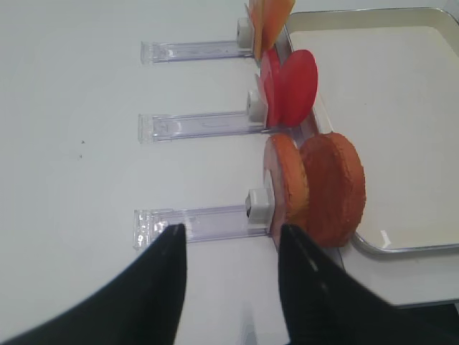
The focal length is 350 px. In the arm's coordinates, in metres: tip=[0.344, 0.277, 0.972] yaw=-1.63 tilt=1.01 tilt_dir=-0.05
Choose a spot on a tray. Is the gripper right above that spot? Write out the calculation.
Tray: pixel (388, 62)
Spot straight below the gripper: (235, 341)
Offset right in the picture ~ 0.213 m
Offset up in the picture ~ 0.337 m
Picture right, in the arm's axes = (cos(yaw), sin(yaw)) = (cos(-1.63), sin(-1.63)) = (-0.059, -0.998)
Picture up, in the arm's axes = (-sin(yaw), cos(yaw)) = (0.998, -0.059)
Move = offset right * picture right + offset up * picture up = 0.213 * (-0.059, -0.998) + 0.337 * (0.998, -0.059) = (0.324, -0.232) m
New position = tip + move = (0.344, 0.277) + (0.324, -0.232) = (0.668, 0.045) m
Length of the move = sqrt(0.324**2 + (-0.232)**2) = 0.398 m
Lined up (within 0.02 m)? 0.398 >= 0.02, so no
